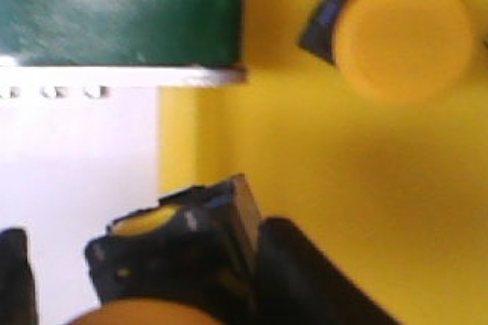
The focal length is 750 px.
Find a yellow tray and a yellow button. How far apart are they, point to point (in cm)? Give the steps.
Yellow tray: pixel (475, 214), depth ≈ 28.5 cm
Yellow button: pixel (405, 37), depth ≈ 20.7 cm
Difference in the image plane ≈ 8.3 cm
Depth difference = 28.5 − 20.7 = 7.8 cm
Distance = √(difference in the image plane² + depth difference²) = √(8.3² + 7.8²) = 11.4 cm
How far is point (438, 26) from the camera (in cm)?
20.6
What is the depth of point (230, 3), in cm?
22.1
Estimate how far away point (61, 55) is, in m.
0.224
